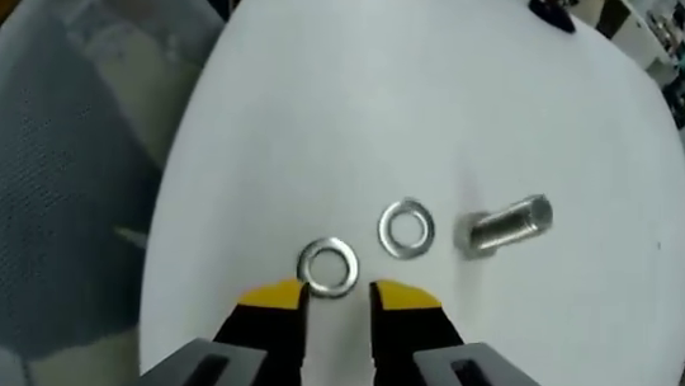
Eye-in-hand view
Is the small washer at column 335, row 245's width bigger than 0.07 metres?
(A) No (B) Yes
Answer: (A) No
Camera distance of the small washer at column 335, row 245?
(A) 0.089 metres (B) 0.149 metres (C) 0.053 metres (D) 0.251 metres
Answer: (B) 0.149 metres
